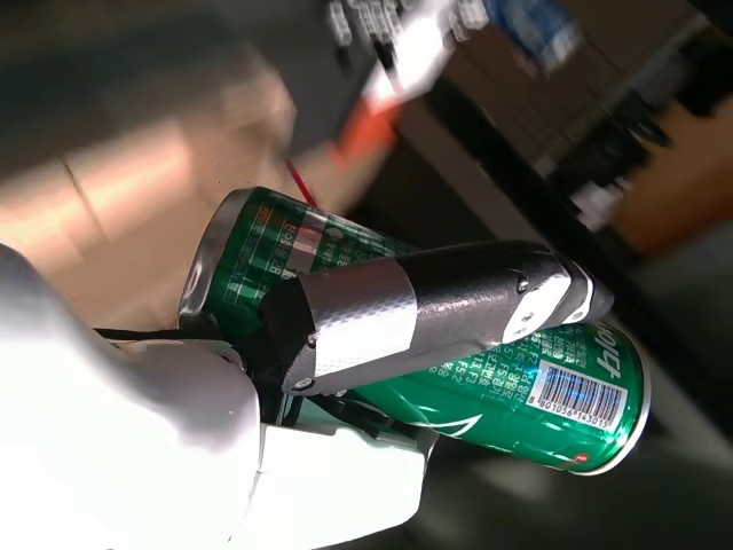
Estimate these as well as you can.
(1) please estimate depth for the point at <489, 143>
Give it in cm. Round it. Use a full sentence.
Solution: The estimated depth of the point at <489, 143> from the camera is 64 centimeters.
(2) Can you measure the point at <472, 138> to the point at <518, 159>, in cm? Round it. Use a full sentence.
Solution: The vector from the point at <472, 138> to the point at <518, 159> has a length of 7 centimeters.
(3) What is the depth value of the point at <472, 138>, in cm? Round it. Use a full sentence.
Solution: In camera coordinates, the point at <472, 138> has a depth of 64 centimeters.
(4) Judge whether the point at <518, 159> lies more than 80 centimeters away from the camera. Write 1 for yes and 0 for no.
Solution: 0
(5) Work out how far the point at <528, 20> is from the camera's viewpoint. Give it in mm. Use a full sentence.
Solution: The point at <528, 20> lies at roughly 460 millimeters from the camera.
